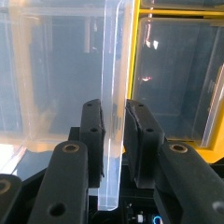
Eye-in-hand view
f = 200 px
1. Need depth of the surface at (143,118) from the camera.
About 0.092 m.
2. How far from the camera would you say the surface at (77,163) is?
About 0.064 m.
3. Please give distance of the surface at (93,166) from the surface at (77,163).
About 0.019 m.
4. Estimate depth: the surface at (93,166).
About 0.082 m.
5. How far from the camera would you say the surface at (149,54) is?
About 0.182 m.
6. The surface at (136,97) — depth?
About 0.198 m.
7. For this image, determine the depth of the surface at (172,15).
About 0.173 m.
